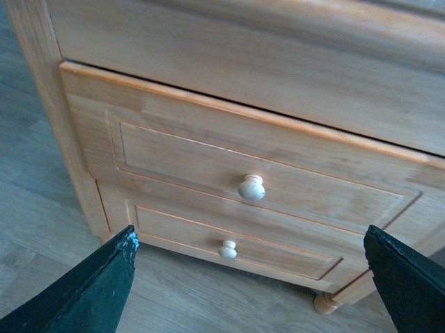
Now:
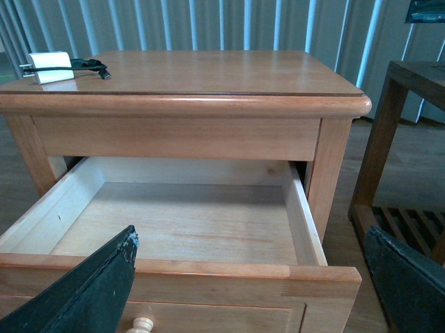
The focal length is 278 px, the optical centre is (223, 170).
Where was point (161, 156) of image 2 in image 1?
[253, 103]
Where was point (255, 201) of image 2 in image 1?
hidden
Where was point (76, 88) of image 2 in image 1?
out of view
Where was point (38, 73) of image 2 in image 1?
out of view
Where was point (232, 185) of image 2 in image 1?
hidden
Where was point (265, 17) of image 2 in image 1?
out of view
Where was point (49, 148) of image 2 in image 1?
[67, 45]
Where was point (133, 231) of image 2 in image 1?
on the gripper
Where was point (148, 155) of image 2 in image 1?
[232, 96]
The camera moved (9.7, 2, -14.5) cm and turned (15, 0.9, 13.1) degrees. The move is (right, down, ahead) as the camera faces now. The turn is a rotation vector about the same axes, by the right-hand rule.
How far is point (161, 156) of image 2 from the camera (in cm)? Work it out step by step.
Same point in image 1: (253, 103)
Lens distortion: small
Corrected for the turn = (253, 103) rotated by (-15, -0.9, -13.1) degrees = (240, 172)
Shift in x = 240 - 161 = 79 px
Pixels from centre = 240 - 223 = 17 px
Depth = (focal length * move right - pixels from centre * move ahead) / shift = (278 * 9.7 - 17 * (-14.5)) / 79 = (2696.6 - (-246.5)) / 79 = 2943.1 / 79 = 37.3 cm
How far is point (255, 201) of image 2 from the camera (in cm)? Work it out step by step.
Same point in image 1: hidden, so can't triangulate
Depth ~ 46.3 cm
